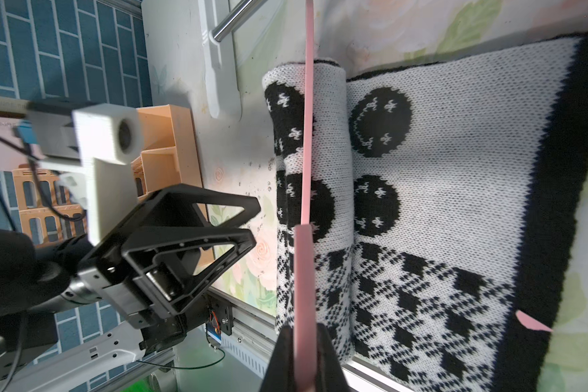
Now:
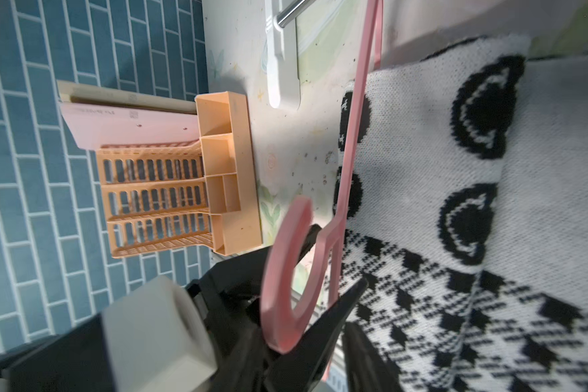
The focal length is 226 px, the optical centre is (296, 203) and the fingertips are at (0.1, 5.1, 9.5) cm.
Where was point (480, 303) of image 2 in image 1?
[409, 286]
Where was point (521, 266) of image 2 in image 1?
[437, 245]
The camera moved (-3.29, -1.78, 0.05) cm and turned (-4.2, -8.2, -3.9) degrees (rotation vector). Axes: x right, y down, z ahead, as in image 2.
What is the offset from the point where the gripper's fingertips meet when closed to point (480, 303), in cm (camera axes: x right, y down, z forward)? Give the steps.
In image 1: (409, 286)
Lens distortion: small
With the camera's turn undone = (409, 286) rotated by (4.2, 8.2, 3.9) degrees = (443, 283)
Parallax in x = 443 − 480 = -37 px
Pixels from centre = 443 − 296 = 147 px
Depth = (focal length × move right − pixels from centre × move ahead) ÷ parallax = (226 × (-3.29) − 147 × 0.05) ÷ (-37) = (-743.54 − 7.35) ÷ (-37) = -750.89 ÷ (-37) = 20.3 cm
Right of the camera ≈ 16.6 cm
Down from the camera ≈ 8.3 cm
From the fingertips = (right, down, depth) − fingertips = (16.6, 8.3, 20.3) − (0.1, 5.1, 9.5) = (16.5, 3.2, 10.8) cm
Would the fingertips close on that exact spot? no
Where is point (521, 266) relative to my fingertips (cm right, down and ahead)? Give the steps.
In image 1: (437, 245)
Lens distortion: small
With the camera's turn undone = (437, 245) rotated by (4.2, 8.2, 3.9) degrees = (481, 243)
Parallax in x = 481 − 521 = -40 px
Pixels from centre = 481 − 296 = 185 px
Depth = (focal length × move right − pixels from centre × move ahead) ÷ parallax = (226 × (-3.29) − 185 × 0.05) ÷ (-40) = (-743.54 − 9.25) ÷ (-40) = -752.79 ÷ (-40) = 18.8 cm
Right of the camera ≈ 18.8 cm
Down from the camera ≈ 4.8 cm
From the fingertips = (right, down, depth) − fingertips = (18.8, 4.8, 18.8) − (0.1, 5.1, 9.5) = (18.7, -0.3, 9.3) cm
Would the fingertips close on that exact spot? no
